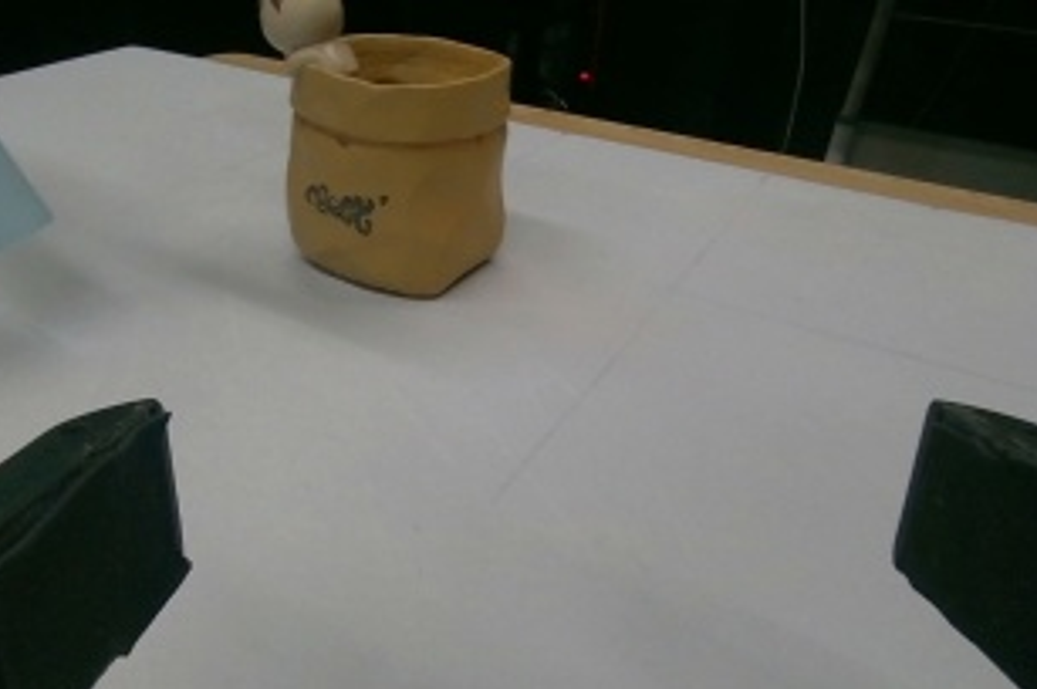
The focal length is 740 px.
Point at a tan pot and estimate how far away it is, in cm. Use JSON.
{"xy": [400, 126], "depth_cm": 23.7}
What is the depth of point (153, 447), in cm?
7.9
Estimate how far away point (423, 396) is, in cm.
22.9
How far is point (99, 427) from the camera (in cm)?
7.8
